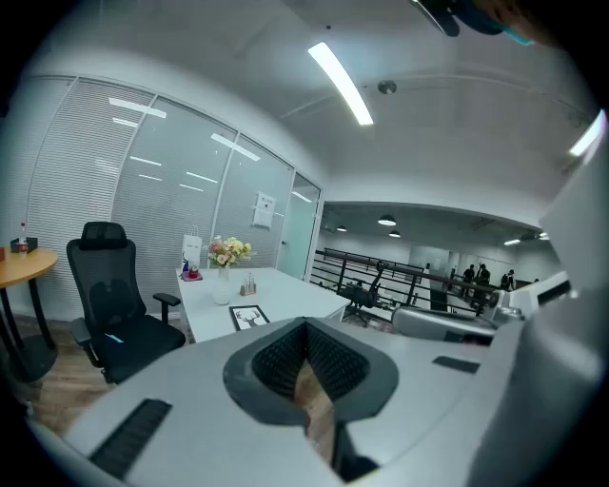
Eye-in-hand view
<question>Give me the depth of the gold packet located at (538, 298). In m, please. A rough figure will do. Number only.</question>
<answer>not in frame</answer>
<question>depth from camera for the spot at (398, 126)
In m, please. A rough figure will do. Number only.</question>
<answer>2.0</answer>
<question>Please report the distance between the lens and the spot at (225, 223). In m, please. A rough figure will do. Number only.</question>
<answer>1.6</answer>
<question>Does this frame include the sheet? Return a boolean.</question>
<answer>true</answer>
